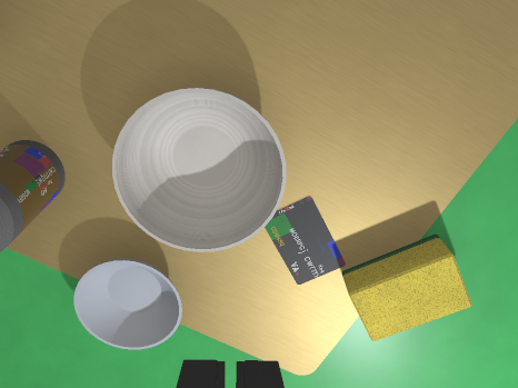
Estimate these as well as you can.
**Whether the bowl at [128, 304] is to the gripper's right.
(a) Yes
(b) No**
(b) No

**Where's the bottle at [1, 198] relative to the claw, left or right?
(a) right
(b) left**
(b) left

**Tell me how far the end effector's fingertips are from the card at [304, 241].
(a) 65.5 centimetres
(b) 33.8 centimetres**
(b) 33.8 centimetres

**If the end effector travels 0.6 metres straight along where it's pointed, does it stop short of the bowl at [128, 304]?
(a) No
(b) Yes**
(a) No

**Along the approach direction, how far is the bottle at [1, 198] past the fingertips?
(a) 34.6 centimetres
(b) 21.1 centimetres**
(b) 21.1 centimetres

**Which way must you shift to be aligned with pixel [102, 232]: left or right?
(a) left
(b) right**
(a) left

